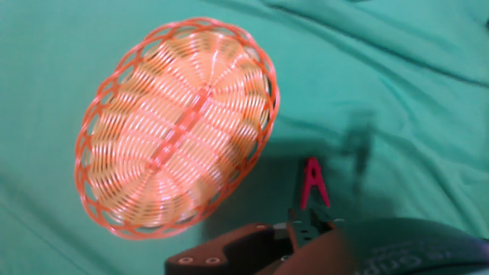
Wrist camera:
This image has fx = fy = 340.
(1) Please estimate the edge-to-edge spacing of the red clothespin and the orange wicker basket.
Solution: 0.05 m
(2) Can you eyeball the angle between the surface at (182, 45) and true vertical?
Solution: 46 degrees
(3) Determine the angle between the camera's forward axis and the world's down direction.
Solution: 8 degrees
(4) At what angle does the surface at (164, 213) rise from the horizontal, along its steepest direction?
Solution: 37 degrees
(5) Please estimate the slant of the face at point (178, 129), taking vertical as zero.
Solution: 86 degrees
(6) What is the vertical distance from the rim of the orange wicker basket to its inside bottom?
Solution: 0.03 m
